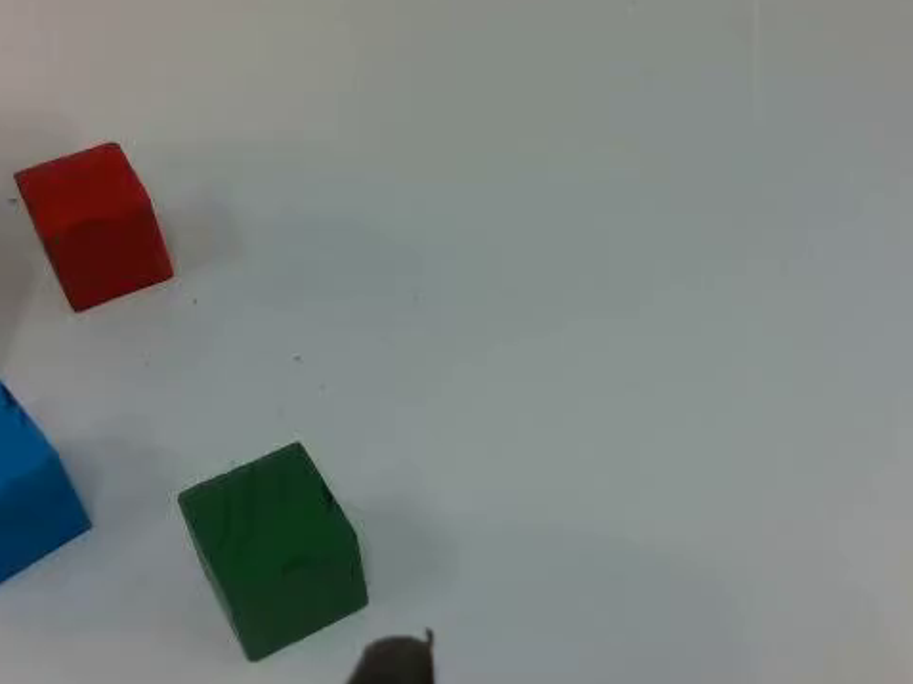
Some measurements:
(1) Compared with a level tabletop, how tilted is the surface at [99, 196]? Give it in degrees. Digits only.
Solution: 1
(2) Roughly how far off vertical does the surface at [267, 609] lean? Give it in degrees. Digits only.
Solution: 0
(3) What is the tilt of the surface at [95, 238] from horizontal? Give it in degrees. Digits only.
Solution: 89
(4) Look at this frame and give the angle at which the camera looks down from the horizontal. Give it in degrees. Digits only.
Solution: 47
